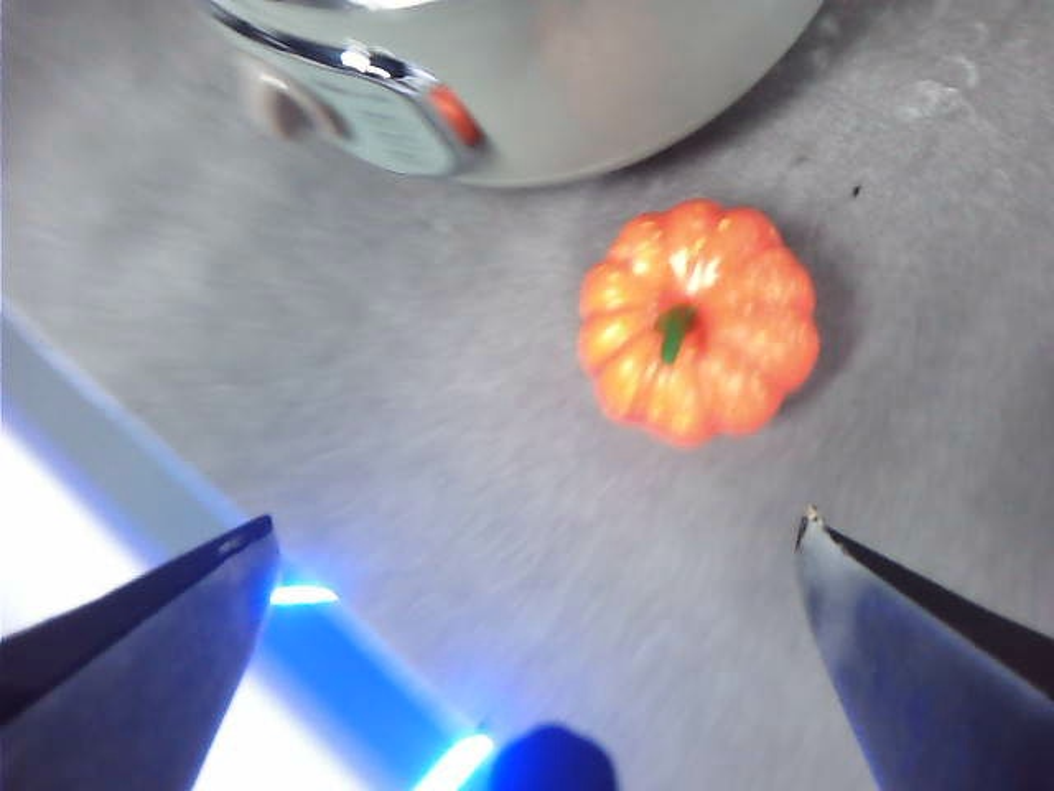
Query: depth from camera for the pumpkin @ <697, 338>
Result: Around 240 mm.
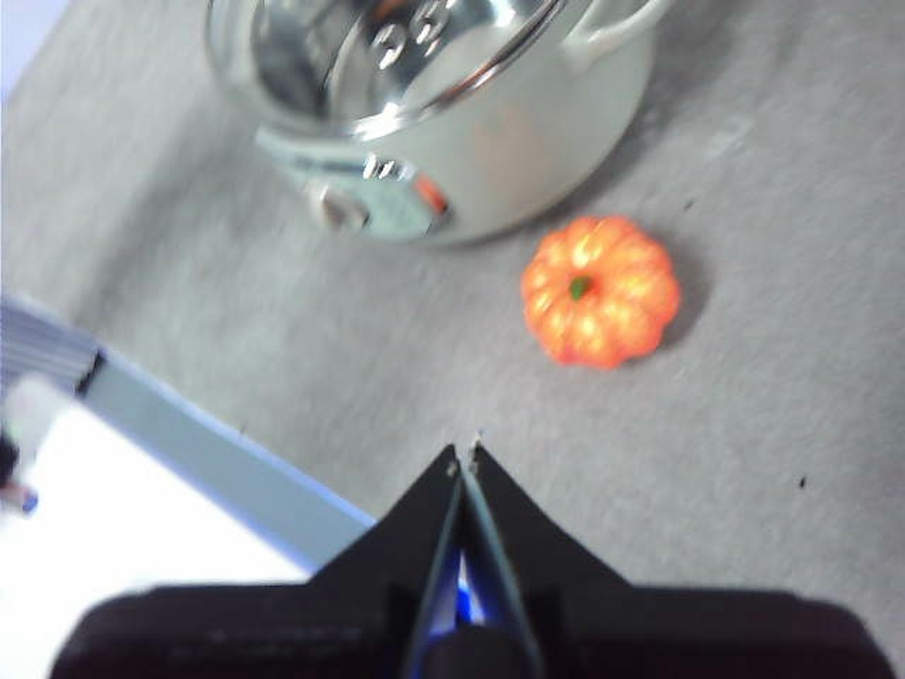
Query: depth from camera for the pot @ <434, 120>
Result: Around 300 mm.
